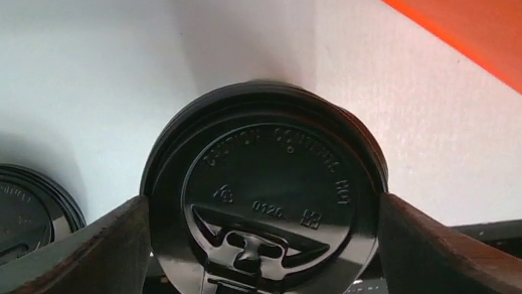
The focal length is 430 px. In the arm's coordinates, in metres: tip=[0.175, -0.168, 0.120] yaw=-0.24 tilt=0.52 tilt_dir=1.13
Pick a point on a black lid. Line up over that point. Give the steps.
Black lid: pixel (265, 179)
Where the gripper would land: (264, 205)
Error right in the image ≈ -0.001 m
Error up in the image ≈ 0.013 m
Image right, in the arm's axes = (cos(yaw), sin(yaw)) = (cos(-0.24), sin(-0.24)) = (0.971, -0.238)
Image up, in the arm's axes = (-sin(yaw), cos(yaw)) = (0.238, 0.971)
Move = error right × image right + error up × image up = -0.001 × (0.971, -0.238) + 0.013 × (0.238, 0.971) = (0.002, 0.013) m
New position = tip + move = (0.175, -0.168) + (0.002, 0.013) = (0.177, -0.155) m
Length of the move = √(0.002² + 0.013²) = 0.013 m
Lined up before moving (within 0.02 m)? 0.013 < 0.02, so yes
